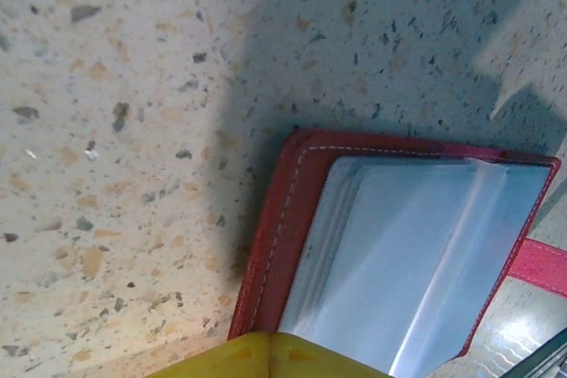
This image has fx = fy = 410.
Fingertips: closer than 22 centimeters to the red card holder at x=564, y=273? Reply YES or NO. YES
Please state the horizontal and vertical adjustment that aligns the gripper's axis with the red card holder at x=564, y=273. 13.9 centimeters to the right, then 4.4 centimeters down
